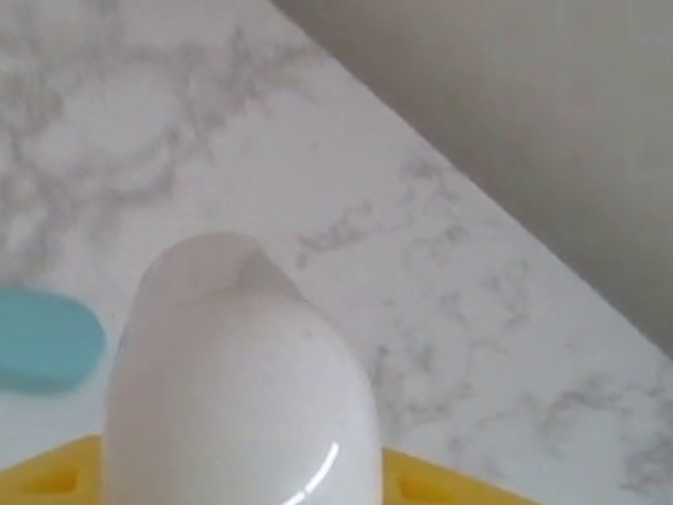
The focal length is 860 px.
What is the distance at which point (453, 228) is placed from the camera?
0.590 metres

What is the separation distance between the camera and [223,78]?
22.16 inches

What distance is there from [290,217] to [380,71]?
245mm

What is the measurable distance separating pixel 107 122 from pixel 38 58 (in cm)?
5.7

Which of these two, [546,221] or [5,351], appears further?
[546,221]

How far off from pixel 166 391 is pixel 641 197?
0.642 metres

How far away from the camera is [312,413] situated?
0.206 ft

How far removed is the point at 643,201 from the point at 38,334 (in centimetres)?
47.3

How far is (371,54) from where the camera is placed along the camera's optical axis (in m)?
0.706

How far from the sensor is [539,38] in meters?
0.642

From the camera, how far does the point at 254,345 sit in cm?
6.6

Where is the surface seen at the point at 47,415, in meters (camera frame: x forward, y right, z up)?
(0.351, -0.121, -0.068)

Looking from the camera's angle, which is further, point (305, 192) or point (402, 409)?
point (305, 192)

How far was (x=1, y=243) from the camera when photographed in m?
0.390

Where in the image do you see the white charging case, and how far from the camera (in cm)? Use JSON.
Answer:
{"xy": [243, 428], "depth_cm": 6.0}

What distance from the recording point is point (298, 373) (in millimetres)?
64

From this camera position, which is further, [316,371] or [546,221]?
[546,221]

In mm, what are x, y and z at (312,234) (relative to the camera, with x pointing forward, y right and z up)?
(511, -15, 11)
